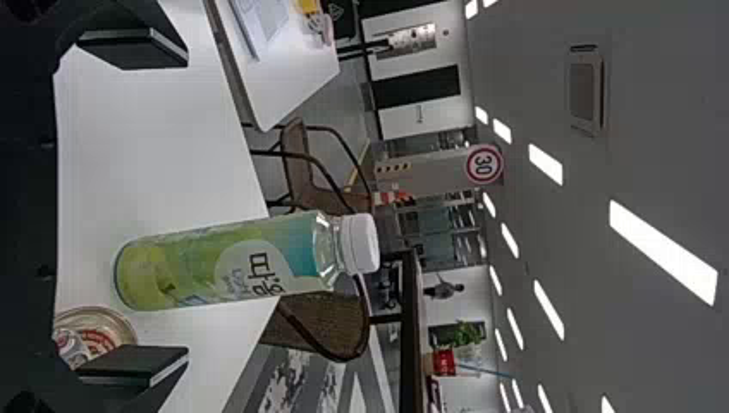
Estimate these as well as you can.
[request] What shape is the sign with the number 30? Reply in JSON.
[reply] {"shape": "round"}
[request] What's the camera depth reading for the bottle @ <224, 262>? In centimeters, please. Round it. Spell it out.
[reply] Twenty-four centimetres
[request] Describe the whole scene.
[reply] The view is turned on its side and shows a plastic bottle with a green and blue label and a white cap on a white table, with dark gripper fingers at the edge. A round object is partly visible near one of the fingers, and brown chairs and another white table are close by. Behind them is a large indoor space with bright ceiling lights, a round 30 sign, a plant and a person in the distance.
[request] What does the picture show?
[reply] A sideways view from a gripper of a green-labelled bottle on a white table in a large, brightly lit indoor space.
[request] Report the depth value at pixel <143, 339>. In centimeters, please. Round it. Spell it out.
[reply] Twenty-eight centimetres
